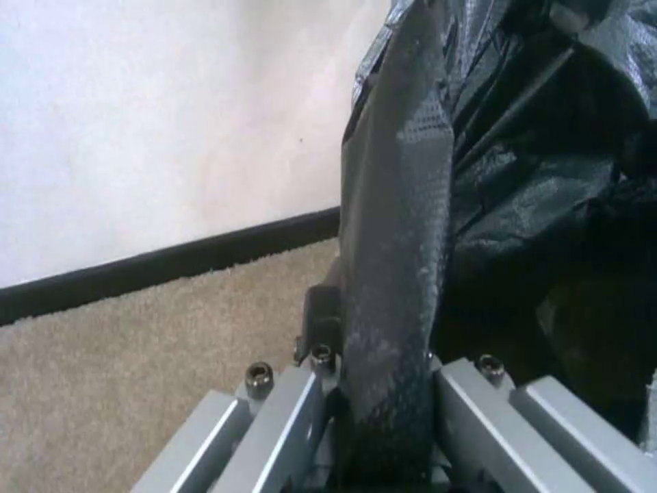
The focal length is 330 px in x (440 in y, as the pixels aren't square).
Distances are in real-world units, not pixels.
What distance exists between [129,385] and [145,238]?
16.3 centimetres

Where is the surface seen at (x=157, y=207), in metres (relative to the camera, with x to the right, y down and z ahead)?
(-0.251, -0.047, 0.493)

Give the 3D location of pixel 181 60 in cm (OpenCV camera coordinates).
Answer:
(-17.1, -16.6, 38.9)

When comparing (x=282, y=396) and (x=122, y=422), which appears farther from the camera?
(x=122, y=422)

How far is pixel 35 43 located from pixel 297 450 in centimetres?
43.0

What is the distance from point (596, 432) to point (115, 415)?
526mm

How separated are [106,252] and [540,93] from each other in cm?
56.4

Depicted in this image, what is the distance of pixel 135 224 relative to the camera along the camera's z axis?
0.495 metres

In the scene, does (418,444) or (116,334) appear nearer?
(418,444)

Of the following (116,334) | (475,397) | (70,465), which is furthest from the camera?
(116,334)

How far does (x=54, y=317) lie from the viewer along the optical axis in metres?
0.512

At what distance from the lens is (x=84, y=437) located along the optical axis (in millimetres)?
431

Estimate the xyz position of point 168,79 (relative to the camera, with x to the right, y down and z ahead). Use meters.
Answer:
(-0.190, -0.152, 0.396)

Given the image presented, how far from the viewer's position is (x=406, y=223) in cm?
9.4

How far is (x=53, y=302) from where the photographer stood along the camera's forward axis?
0.509 meters

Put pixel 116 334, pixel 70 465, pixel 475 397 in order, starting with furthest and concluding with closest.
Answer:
pixel 116 334
pixel 70 465
pixel 475 397

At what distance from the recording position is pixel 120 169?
17.37 inches

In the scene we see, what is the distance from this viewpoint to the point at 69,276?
19.77 inches

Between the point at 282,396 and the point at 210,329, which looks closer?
the point at 282,396

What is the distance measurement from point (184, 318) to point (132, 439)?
0.469 ft

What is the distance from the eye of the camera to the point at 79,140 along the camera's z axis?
0.404 metres

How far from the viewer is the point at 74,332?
1.647 ft
